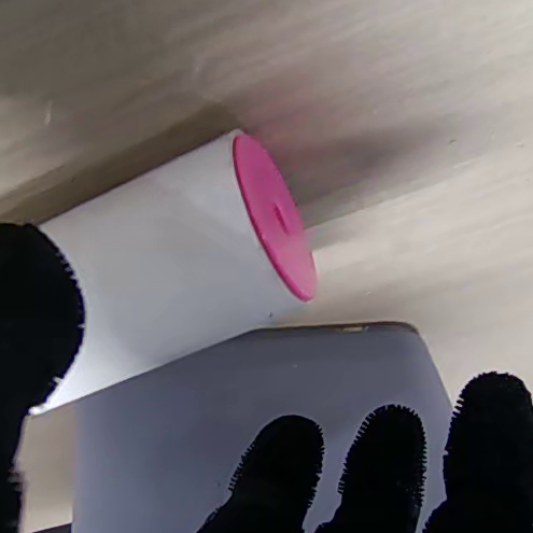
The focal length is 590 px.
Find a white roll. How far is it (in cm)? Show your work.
Location: (183, 247)
Edge pixels: (120, 186), (185, 354)
Apparent size = √((185 - 120)² + (354 - 186)²) = 180 px
True size ≈ 4.0 cm
Distance = focal length × true size / apparent size = 590 × 4.0 / 180 = 13.1 cm
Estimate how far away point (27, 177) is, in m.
0.14
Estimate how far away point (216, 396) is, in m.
0.21
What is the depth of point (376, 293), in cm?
22.5
